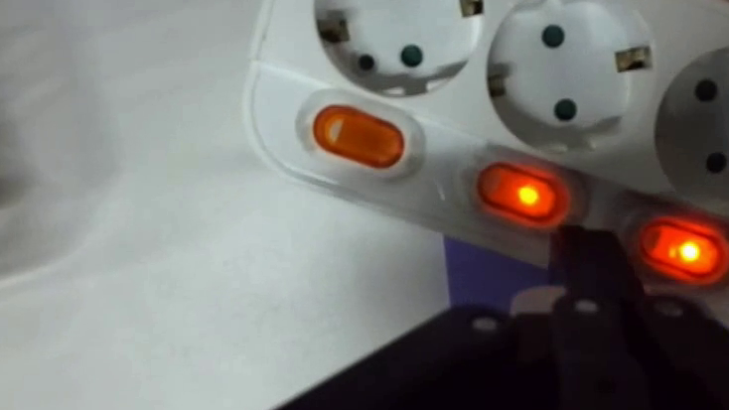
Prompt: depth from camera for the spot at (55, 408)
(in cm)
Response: Roughly 23.9 centimetres

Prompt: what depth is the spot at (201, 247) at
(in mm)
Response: Roughly 225 millimetres

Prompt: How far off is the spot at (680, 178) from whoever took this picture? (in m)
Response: Roughly 0.173 metres

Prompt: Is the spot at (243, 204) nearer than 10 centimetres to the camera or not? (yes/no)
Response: No

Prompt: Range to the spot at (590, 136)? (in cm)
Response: Roughly 17.8 centimetres

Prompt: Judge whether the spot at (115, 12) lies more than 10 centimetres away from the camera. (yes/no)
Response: Yes

